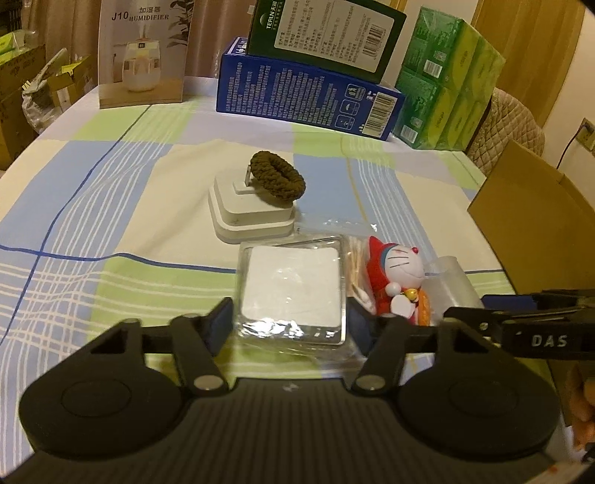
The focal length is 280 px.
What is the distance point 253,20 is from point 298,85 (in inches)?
4.45

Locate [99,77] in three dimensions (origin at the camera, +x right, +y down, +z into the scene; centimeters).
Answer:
(-27.0, -22.4, 27.5)

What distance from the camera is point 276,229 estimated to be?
0.212 metres

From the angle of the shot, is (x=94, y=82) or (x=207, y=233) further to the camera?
(x=94, y=82)

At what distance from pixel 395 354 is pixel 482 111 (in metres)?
0.653

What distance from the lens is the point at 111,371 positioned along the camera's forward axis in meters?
0.055

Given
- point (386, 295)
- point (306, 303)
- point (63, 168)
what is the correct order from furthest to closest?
point (63, 168), point (386, 295), point (306, 303)

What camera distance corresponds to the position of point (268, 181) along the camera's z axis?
0.194 meters

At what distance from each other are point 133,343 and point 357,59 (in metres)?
0.404

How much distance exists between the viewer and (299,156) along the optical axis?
1.049 ft

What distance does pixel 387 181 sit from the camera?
1.090 ft

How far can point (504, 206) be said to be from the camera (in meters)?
0.273

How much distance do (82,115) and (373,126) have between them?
0.449 metres

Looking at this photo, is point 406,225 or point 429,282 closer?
point 429,282

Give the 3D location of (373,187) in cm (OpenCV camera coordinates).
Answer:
(9.8, -5.7, 31.4)

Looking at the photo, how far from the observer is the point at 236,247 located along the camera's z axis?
0.675 ft

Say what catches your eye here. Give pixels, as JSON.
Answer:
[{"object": "clear square box", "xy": [293, 286]}]

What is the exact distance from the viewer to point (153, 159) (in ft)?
0.839
